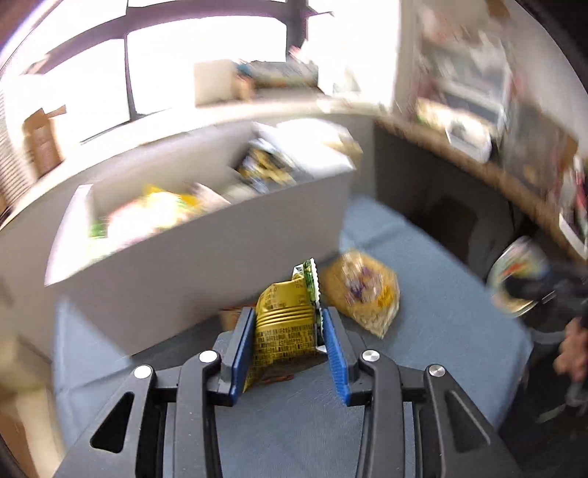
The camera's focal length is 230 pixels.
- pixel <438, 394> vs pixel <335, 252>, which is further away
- pixel <335, 252>
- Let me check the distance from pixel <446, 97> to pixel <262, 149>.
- 75.2 cm
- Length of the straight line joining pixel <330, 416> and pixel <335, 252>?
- 19.8 cm
